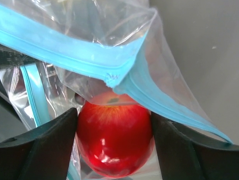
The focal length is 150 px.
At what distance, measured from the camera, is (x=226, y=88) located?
0.17 metres

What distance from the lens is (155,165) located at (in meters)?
0.20

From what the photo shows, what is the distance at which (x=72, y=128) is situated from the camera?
5.01 inches

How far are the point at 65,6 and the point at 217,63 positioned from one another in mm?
186

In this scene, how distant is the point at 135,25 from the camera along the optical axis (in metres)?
0.17

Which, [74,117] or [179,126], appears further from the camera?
[74,117]

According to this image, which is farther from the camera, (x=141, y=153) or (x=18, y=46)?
(x=141, y=153)

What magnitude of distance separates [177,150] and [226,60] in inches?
5.11

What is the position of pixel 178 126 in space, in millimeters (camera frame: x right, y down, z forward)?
(38, 24, 97)

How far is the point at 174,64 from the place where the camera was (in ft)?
0.57

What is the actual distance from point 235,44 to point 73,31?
181 mm

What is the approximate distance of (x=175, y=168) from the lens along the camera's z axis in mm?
89

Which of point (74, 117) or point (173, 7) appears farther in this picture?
point (173, 7)

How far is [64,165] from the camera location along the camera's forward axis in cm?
10.9

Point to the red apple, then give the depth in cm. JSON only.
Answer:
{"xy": [113, 145], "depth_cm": 11.8}

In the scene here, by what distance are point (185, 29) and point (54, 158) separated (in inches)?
6.75

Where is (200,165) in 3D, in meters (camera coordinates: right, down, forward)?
(0.034, 0.032, 0.064)

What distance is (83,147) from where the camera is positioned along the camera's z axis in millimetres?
125
